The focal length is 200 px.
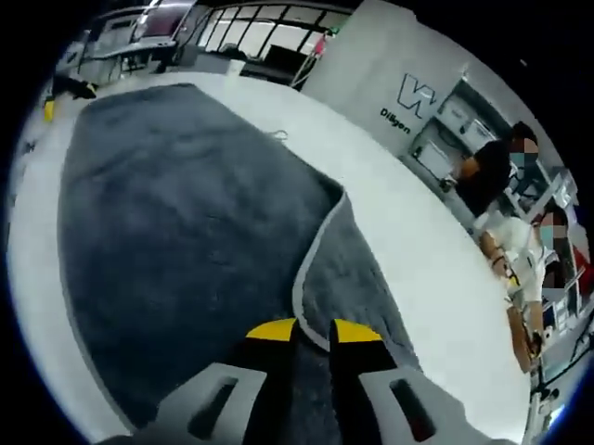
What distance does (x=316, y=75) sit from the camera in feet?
6.899

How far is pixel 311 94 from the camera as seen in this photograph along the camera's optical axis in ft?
7.523

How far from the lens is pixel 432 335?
0.635ft

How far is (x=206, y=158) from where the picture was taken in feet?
0.653

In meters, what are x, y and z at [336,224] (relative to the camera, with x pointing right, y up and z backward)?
(0.030, 0.007, -0.208)

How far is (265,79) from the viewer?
6.369 ft

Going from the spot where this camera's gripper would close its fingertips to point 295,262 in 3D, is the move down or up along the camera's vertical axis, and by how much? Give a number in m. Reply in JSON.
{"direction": "up", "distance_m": 0.028}

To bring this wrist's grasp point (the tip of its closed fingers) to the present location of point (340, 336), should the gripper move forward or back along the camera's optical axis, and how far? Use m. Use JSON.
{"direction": "back", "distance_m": 0.039}

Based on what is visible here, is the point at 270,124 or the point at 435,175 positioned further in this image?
the point at 435,175

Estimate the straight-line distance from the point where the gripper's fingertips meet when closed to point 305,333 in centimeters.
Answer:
2.0

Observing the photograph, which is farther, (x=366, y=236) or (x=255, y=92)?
(x=255, y=92)

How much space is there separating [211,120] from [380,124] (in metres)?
2.527

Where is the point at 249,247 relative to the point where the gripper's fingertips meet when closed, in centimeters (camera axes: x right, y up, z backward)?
(-5.9, 4.2, -2.7)

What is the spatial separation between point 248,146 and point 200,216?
15.3cm

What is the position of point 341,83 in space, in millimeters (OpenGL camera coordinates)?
(444, 1982, -2056)

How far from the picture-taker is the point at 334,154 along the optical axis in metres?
0.407

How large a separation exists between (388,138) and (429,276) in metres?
2.473

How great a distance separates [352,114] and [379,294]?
2.711m

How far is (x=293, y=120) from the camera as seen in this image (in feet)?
1.498

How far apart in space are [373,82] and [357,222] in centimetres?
264.3

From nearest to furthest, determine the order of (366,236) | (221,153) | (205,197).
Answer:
(205,197) → (221,153) → (366,236)

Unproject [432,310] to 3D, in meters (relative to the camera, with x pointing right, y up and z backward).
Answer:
(0.181, -0.114, -0.227)

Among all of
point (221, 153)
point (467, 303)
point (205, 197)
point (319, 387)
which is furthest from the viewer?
point (467, 303)

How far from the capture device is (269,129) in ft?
1.125

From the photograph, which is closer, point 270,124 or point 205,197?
point 205,197

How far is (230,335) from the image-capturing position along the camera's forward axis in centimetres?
10.6

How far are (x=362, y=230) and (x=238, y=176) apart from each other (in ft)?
0.565
